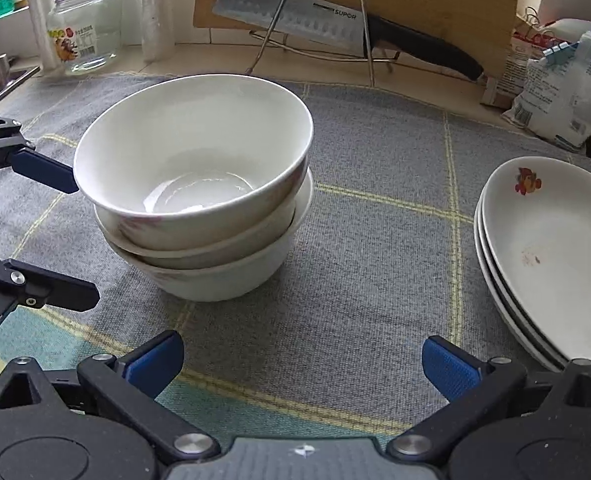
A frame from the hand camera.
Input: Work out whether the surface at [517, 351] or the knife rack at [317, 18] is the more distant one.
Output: knife rack at [317, 18]
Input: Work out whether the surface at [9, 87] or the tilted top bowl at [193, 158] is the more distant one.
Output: surface at [9, 87]
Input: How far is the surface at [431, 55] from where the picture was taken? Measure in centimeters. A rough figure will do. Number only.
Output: 32
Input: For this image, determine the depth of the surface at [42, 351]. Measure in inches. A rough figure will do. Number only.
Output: 7
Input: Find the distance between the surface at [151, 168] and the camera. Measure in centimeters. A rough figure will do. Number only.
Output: 20
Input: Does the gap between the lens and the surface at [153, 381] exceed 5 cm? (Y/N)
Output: Y
